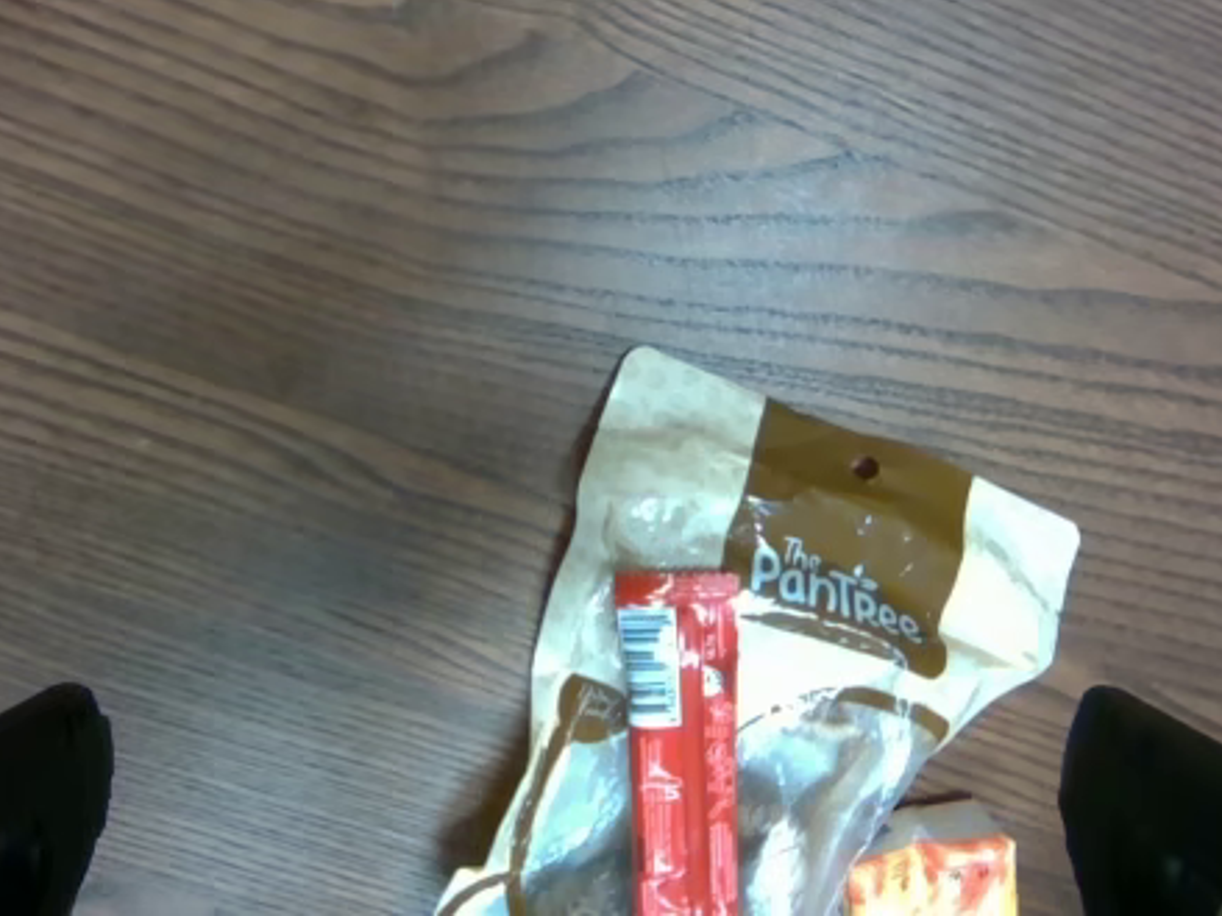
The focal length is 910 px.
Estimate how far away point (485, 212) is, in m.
0.255
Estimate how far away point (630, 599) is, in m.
0.246
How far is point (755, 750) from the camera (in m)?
0.259
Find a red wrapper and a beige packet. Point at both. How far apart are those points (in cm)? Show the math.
Red wrapper: pixel (677, 622), depth ≈ 24.4 cm
Beige packet: pixel (900, 566), depth ≈ 25.8 cm
Difference across the image ≈ 6.6 cm
Depth difference = 25.8 - 24.4 = 1.4 cm
Straight-line distance = √(difference across the image² + depth difference²) = √(6.6² + 1.4²) = 6.7 cm
